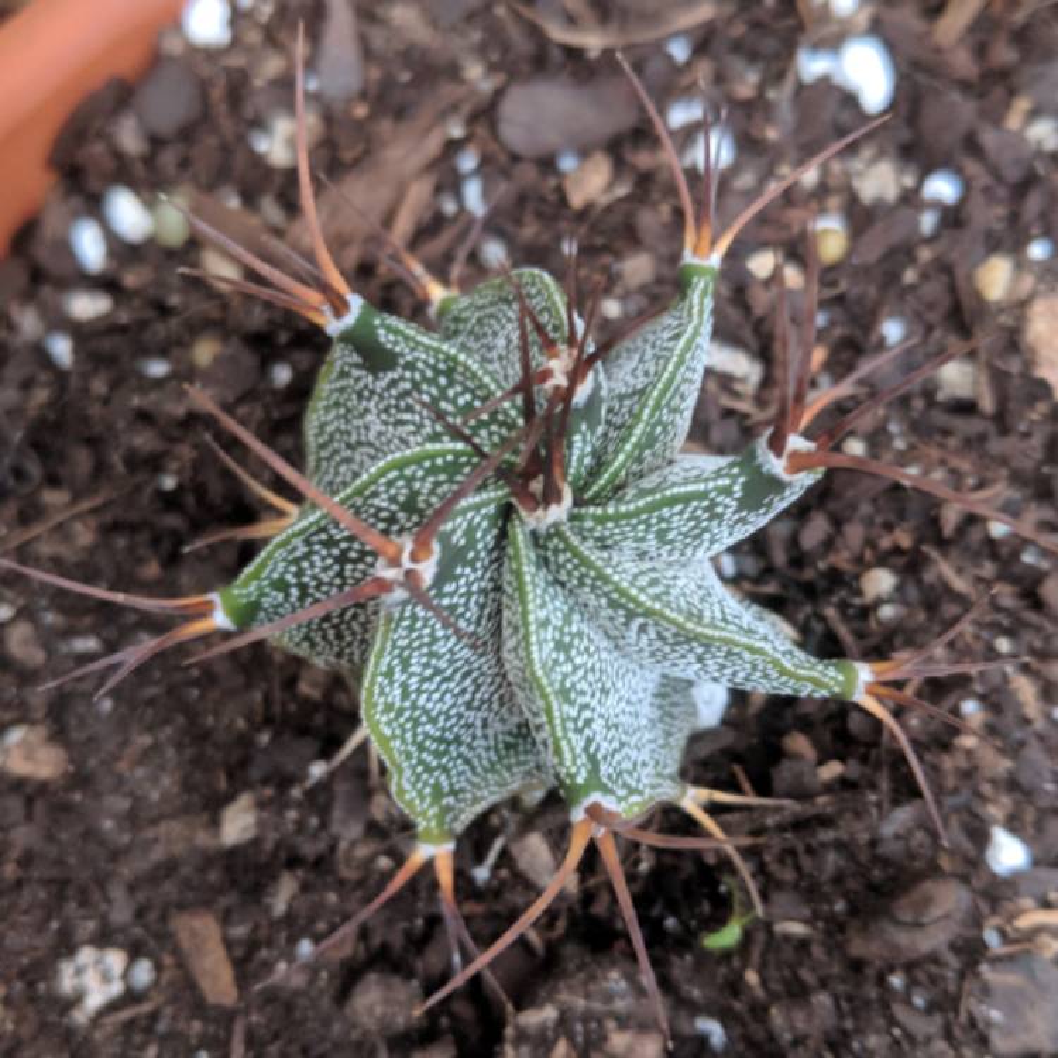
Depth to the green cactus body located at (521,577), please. Roughly 11.0 centimeters from the viewpoint.
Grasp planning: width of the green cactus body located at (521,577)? Something like 4.2 centimeters.
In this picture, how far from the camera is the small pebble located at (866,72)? Approximately 15.4 centimeters.
